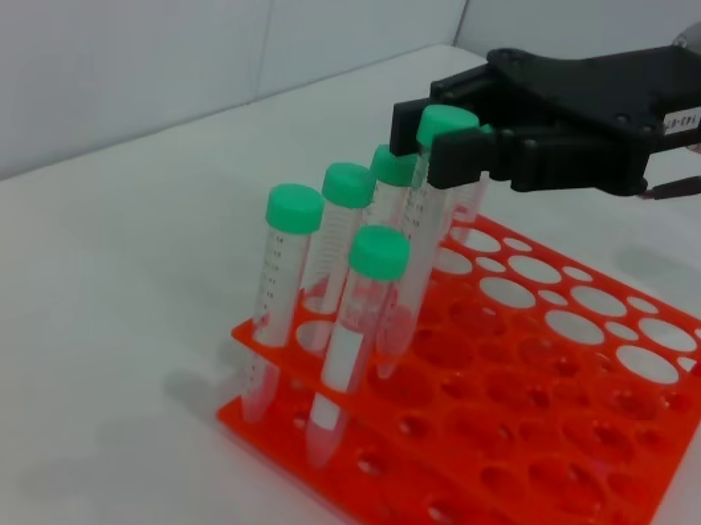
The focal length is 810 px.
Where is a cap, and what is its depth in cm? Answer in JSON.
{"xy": [379, 251], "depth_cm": 27.6}
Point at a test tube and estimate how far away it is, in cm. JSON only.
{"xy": [294, 207], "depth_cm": 28.7}
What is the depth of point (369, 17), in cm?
78.7
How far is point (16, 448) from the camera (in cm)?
32.5
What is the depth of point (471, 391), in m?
0.331
